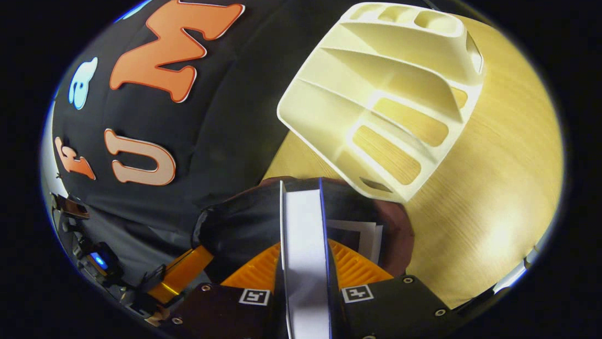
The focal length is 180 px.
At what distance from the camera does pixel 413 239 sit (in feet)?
0.75

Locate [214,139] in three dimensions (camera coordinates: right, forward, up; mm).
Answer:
(-274, 508, 108)

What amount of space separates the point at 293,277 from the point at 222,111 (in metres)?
0.51

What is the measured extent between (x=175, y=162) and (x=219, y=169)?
0.534ft

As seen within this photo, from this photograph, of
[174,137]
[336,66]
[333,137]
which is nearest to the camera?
[336,66]

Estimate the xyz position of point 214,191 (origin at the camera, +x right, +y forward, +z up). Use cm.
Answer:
(-32.8, 61.0, -9.4)

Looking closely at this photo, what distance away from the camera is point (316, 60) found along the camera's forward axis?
24.8 cm

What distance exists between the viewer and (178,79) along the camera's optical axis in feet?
1.05

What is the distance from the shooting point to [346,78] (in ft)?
0.95

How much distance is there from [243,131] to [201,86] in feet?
0.72

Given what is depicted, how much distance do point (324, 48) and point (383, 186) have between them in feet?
0.94

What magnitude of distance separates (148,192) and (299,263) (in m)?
0.68

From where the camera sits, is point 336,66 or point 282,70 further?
point 282,70

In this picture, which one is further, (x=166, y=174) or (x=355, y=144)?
(x=166, y=174)

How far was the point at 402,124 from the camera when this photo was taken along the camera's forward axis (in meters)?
0.28

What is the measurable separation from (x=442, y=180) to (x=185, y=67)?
0.61 meters

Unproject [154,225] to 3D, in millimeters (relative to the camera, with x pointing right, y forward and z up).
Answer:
(-644, 538, -283)

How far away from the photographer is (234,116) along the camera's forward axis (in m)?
0.49

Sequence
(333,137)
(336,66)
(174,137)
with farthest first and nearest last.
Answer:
(174,137)
(333,137)
(336,66)

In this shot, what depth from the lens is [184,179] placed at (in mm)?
521

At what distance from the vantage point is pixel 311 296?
0.274 feet

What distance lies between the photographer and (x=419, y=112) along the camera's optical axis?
25.6 cm

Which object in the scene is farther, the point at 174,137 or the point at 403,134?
the point at 174,137
